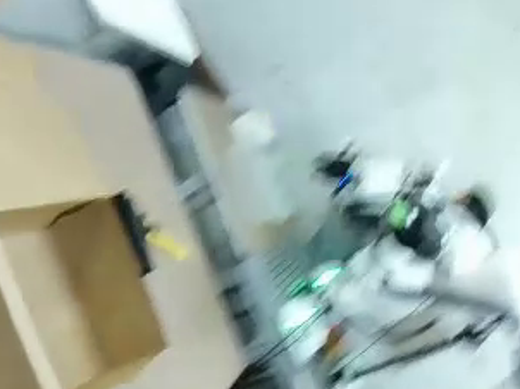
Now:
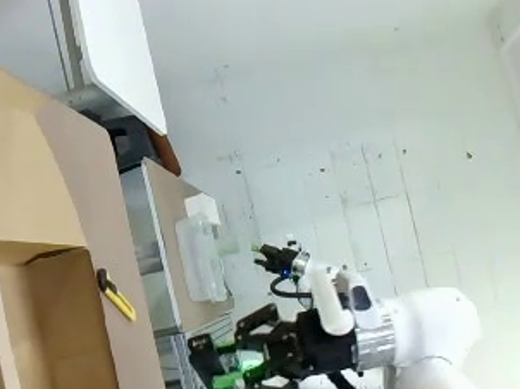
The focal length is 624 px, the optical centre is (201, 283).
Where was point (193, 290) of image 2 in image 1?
[254, 214]
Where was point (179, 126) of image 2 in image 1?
[219, 49]
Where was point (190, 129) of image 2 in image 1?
[230, 51]
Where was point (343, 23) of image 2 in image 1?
out of view
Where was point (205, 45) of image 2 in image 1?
out of view
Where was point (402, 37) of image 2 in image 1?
out of view
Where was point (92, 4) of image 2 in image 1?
out of view
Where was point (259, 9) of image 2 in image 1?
out of view
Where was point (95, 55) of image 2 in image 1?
out of view
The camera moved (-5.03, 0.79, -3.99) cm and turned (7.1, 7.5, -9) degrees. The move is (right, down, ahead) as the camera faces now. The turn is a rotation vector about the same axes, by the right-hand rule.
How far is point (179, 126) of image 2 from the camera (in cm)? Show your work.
Match in image 1: (219, 49)
Lens distortion: too large to triangulate
Estimated depth ≈ 349.5 cm
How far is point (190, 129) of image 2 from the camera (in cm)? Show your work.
Match in image 1: (230, 51)
Lens distortion: too large to triangulate
Estimated depth ≈ 348.7 cm
